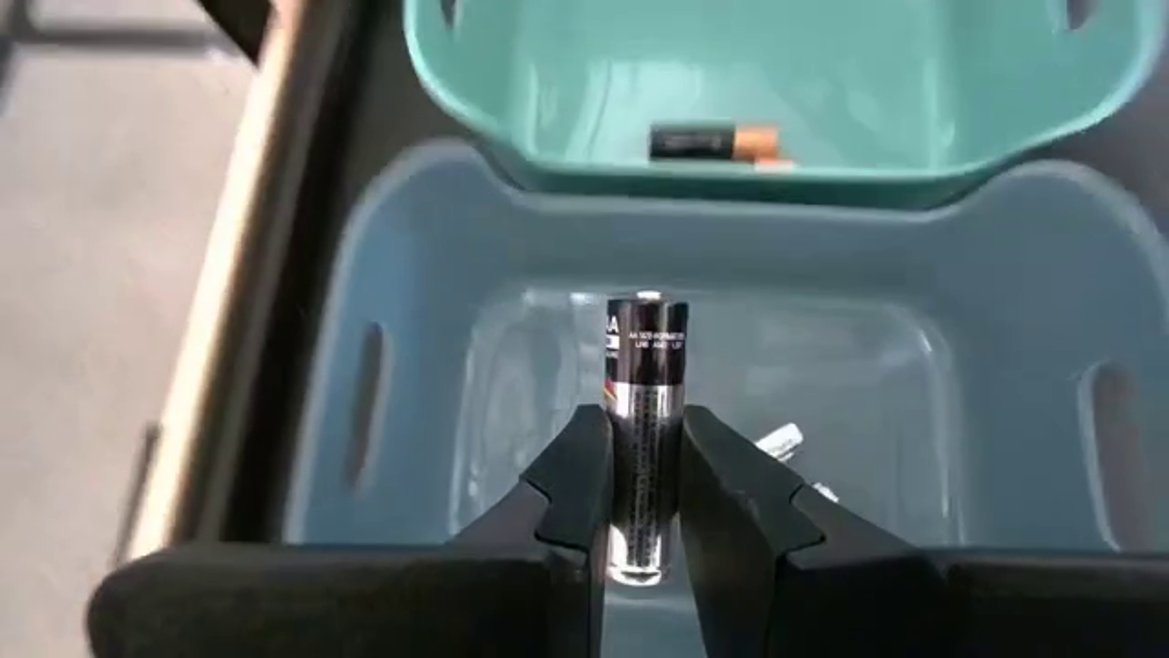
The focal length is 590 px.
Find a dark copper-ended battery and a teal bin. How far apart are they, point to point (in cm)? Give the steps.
Dark copper-ended battery: pixel (715, 143), depth ≈ 23.4 cm
Teal bin: pixel (548, 128), depth ≈ 24.8 cm
Offset in the image plane ≈ 6.8 cm
Depth offset = 24.8 − 23.4 = 1.4 cm
Straight-line distance = √(offset in the image plane² + depth offset²) = √(6.8² + 1.4²) = 6.9 cm
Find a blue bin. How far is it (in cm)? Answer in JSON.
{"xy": [384, 375], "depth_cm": 16.9}
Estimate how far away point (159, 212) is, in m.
1.202
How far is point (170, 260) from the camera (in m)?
1.174
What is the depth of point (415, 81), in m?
0.264
